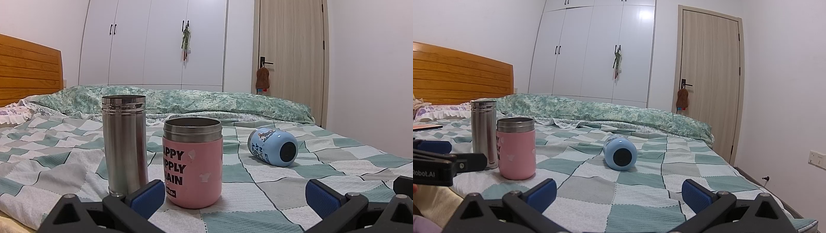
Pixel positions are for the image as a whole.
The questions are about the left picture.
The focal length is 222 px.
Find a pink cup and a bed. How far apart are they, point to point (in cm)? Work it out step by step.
Pink cup: pixel (192, 162), depth ≈ 26.5 cm
Bed: pixel (261, 222), depth ≈ 24.2 cm
Difference in the image plane ≈ 10.7 cm
Depth difference = 26.5 - 24.2 = 2.3 cm
Straight-line distance = √(difference in the image plane² + depth difference²) = √(10.7² + 2.3²) = 10.9 cm
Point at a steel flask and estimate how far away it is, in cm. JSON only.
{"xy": [124, 144], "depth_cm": 25.6}
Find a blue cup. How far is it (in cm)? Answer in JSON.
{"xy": [272, 146], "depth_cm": 48.0}
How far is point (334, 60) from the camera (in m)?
2.36
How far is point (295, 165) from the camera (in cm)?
49.6
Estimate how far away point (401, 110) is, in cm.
139.1
